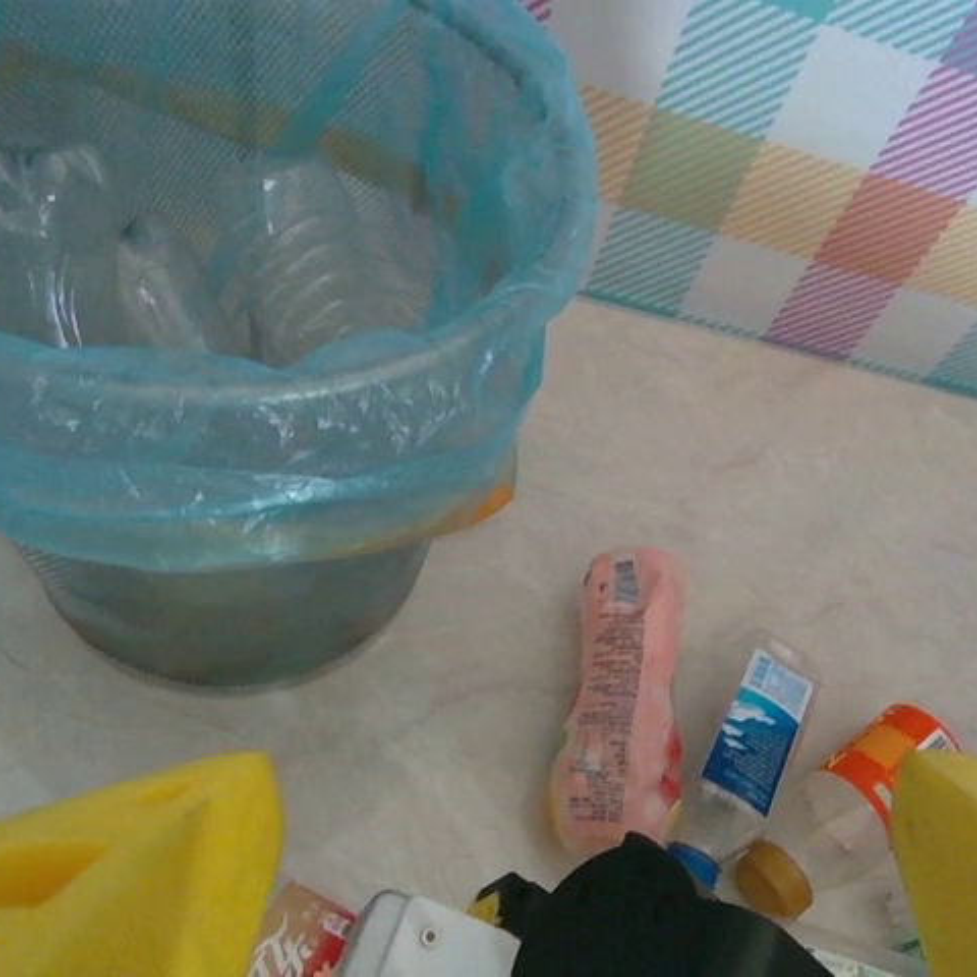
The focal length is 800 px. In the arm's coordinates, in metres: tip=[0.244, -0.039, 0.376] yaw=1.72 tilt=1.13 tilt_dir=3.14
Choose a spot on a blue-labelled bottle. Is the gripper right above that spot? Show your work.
Blue-labelled bottle: pixel (756, 743)
Going straight down, the gripper lands: below the image
Offset right in the image ≈ 0.193 m
Offset up in the image ≈ 0.126 m
Image right, in the arm's axes = (cos(yaw), sin(yaw)) = (cos(1.72), sin(1.72)) = (-0.149, 0.989)
Image up, in the arm's axes = (-sin(yaw), cos(yaw)) = (-0.989, -0.149)
Move = offset right · image right + offset up · image up = 0.193 · (-0.149, 0.989) + 0.126 · (-0.989, -0.149) = (-0.153, 0.172) m
New position = tip + move = (0.244, -0.039) + (-0.153, 0.172) = (0.091, 0.133) m
Length of the move = √((-0.153)² + 0.172²) = 0.230 m
Lined up (within 0.02 m)? 0.230 ≥ 0.02, so no
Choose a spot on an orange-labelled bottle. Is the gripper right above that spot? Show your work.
Orange-labelled bottle: pixel (868, 784)
Going straight down, the gripper lands: below the image
Offset right in the image ≈ 0.259 m
Offset up in the image ≈ 0.108 m
Image right, in the arm's axes = (cos(yaw), sin(yaw)) = (cos(1.72), sin(1.72)) = (-0.149, 0.989)
Image up, in the arm's axes = (-sin(yaw), cos(yaw)) = (-0.989, -0.149)
Move = offset right · image right + offset up · image up = 0.259 · (-0.149, 0.989) + 0.108 · (-0.989, -0.149) = (-0.145, 0.240) m
New position = tip + move = (0.244, -0.039) + (-0.145, 0.240) = (0.099, 0.201) m
Length of the move = √((-0.145)² + 0.240²) = 0.280 m
Lined up (within 0.02 m)? 0.280 ≥ 0.02, so no
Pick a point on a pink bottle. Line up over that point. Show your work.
Pink bottle: pixel (623, 693)
Going straight down, the gripper lands: below the image
Offset right in the image ≈ 0.114 m
Offset up in the image ≈ 0.145 m
Image right, in the arm's axes = (cos(yaw), sin(yaw)) = (cos(1.72), sin(1.72)) = (-0.149, 0.989)
Image up, in the arm's axes = (-sin(yaw), cos(yaw)) = (-0.989, -0.149)
Move = offset right · image right + offset up · image up = 0.114 · (-0.149, 0.989) + 0.145 · (-0.989, -0.149) = (-0.160, 0.091) m
New position = tip + move = (0.244, -0.039) + (-0.160, 0.091) = (0.084, 0.052) m
Length of the move = √((-0.160)² + 0.091²) = 0.184 m
Lined up to begin with (within 0.02 m)? 0.184 ≥ 0.02, so no
